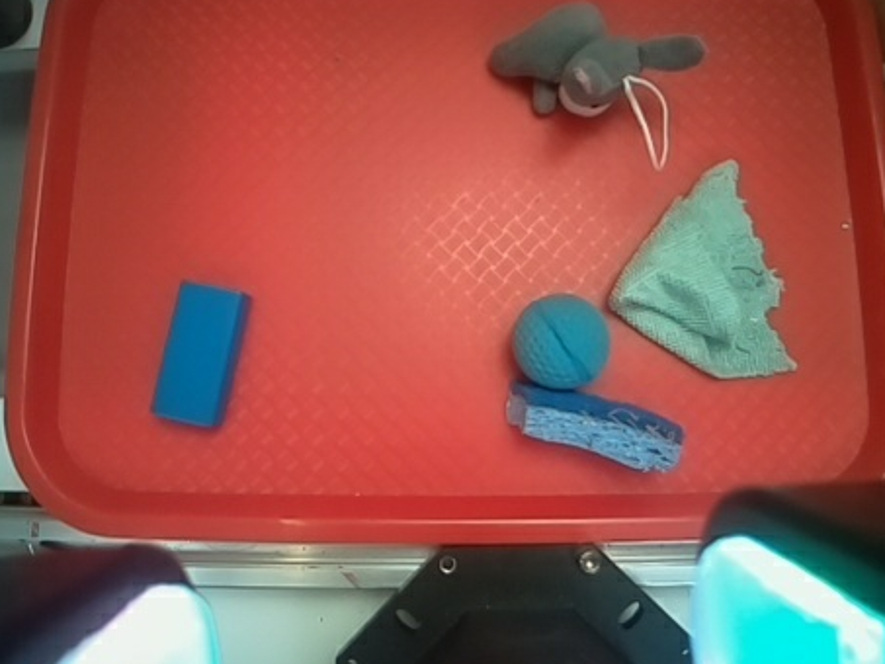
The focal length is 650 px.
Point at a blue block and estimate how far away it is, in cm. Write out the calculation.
Position in the image: (204, 354)
Edges: (185, 425), (216, 288)
Apparent span = sqrt((216 - 185)**2 + (425 - 288)**2) = 140 px
True span ~ 6.2 cm
Depth = focal length * true span / apparent span = 650 * 6.2 / 140 = 28.8 cm
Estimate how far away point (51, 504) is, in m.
0.276
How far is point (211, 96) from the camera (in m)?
0.312
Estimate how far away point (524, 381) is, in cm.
29.2
